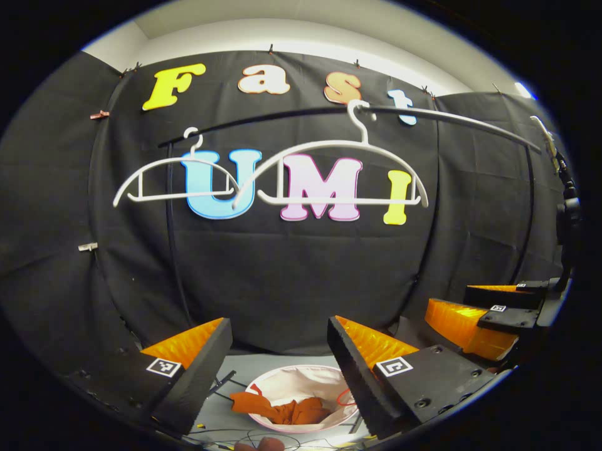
hey which is further back, the surface at (311, 282) or the surface at (163, 146)
Answer: the surface at (311, 282)
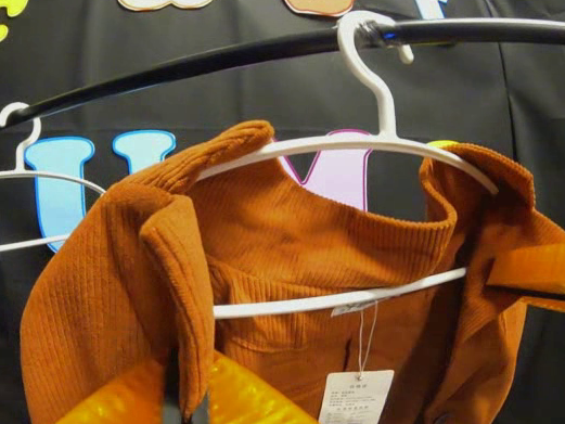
hey which is further back, the surface at (238, 323) or the surface at (320, 104)
Answer: the surface at (320, 104)
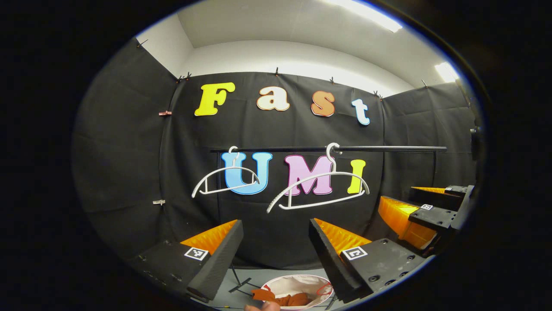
hey which is further back, the surface at (371, 130) or the surface at (268, 248)
Answer: the surface at (371, 130)
